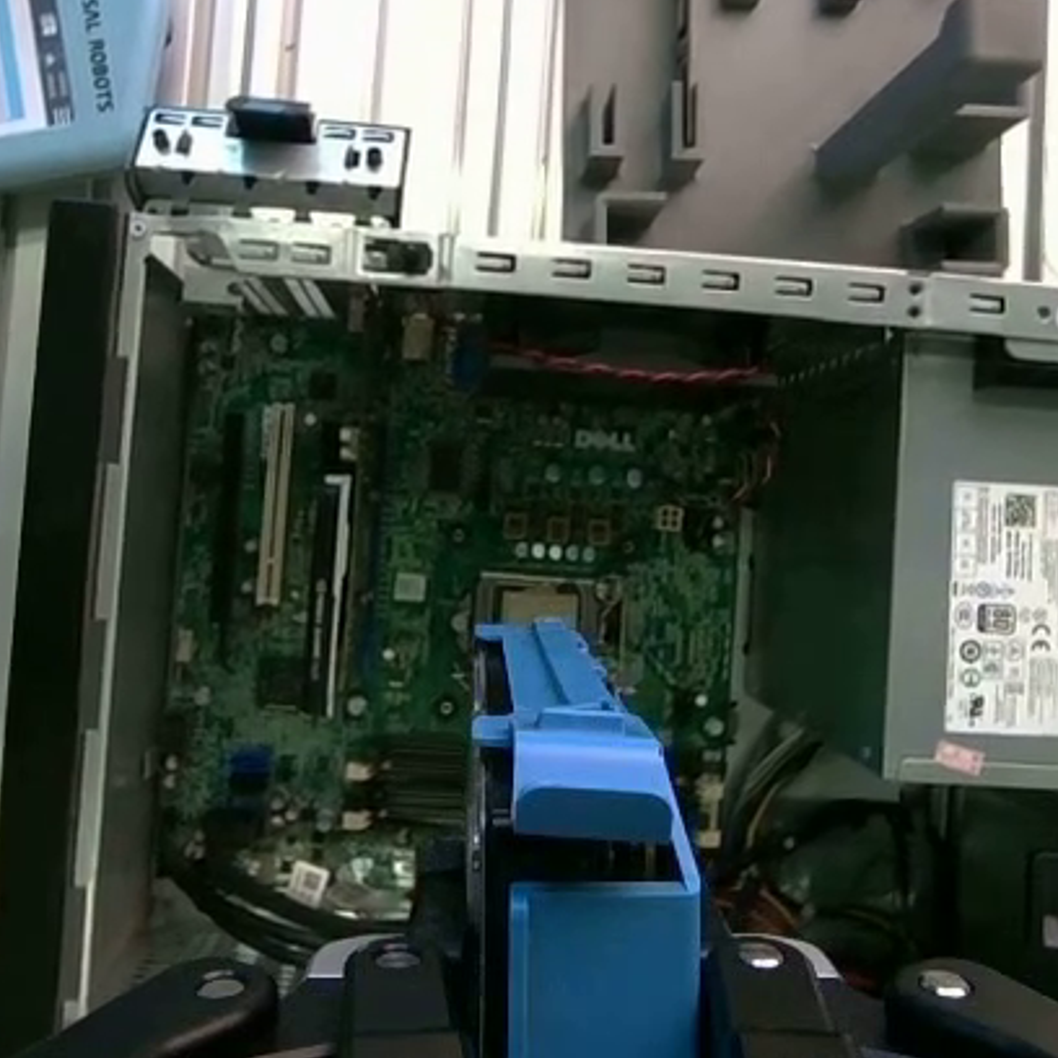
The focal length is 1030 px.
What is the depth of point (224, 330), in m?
0.445
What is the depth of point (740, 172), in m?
0.470
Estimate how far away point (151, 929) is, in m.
0.430
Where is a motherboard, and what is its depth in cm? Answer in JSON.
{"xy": [506, 481], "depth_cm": 45.0}
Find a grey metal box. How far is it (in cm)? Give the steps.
Position in the image: (851, 644)
Endpoints: (938, 783), (960, 337)
Span in the image = sqrt((960 - 938)^2 + (783 - 337)^2) = 447 px
True span ≈ 13.8 cm
Depth = focal length * true span / span in the image = 1030 * 13.8 / 447 = 31.8 cm
